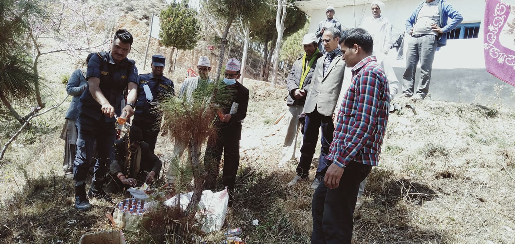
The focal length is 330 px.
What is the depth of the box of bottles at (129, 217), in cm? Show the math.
Endpoints: (112, 213), (146, 213)
Real span ≈ 28.9 cm
Span in the image = 146 − 112 = 34 px
Distance from the camera = focal length × real span ÷ span in the image = 330 × 28.9 ÷ 34 = 280.5 cm
